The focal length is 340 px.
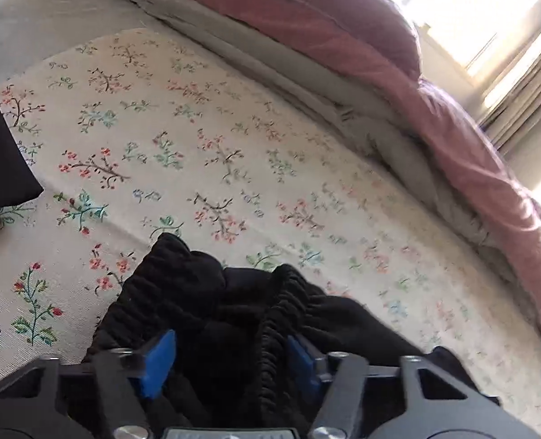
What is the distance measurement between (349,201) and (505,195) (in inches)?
19.17

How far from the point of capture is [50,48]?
302 millimetres

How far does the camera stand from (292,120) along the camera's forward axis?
500 mm

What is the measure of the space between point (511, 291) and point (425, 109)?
22.23 inches

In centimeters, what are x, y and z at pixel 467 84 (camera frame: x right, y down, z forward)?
(142.3, -99.5, 195.3)

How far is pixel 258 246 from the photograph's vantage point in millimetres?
290

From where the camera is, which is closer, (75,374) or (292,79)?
(75,374)

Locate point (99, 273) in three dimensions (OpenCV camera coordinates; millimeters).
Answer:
(-108, 32, 191)

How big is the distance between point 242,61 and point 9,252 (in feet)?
1.66

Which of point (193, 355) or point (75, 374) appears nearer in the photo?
point (75, 374)

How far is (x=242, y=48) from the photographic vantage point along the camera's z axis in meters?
0.55

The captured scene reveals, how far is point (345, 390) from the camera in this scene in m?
0.07

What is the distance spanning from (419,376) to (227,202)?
24.6 cm

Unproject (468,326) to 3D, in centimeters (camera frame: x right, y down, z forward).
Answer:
(32.0, 15.6, 44.4)

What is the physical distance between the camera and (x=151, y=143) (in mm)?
297

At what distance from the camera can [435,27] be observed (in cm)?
185.2

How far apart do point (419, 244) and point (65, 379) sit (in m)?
0.52

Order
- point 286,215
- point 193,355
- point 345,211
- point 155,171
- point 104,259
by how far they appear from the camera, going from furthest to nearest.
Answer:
point 345,211 → point 286,215 → point 155,171 → point 104,259 → point 193,355

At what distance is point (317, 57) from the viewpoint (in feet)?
1.80

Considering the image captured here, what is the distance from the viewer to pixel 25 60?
0.27 metres

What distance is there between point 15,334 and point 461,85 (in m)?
2.59

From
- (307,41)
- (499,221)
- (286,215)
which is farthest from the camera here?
(499,221)

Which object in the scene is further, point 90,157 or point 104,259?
point 90,157
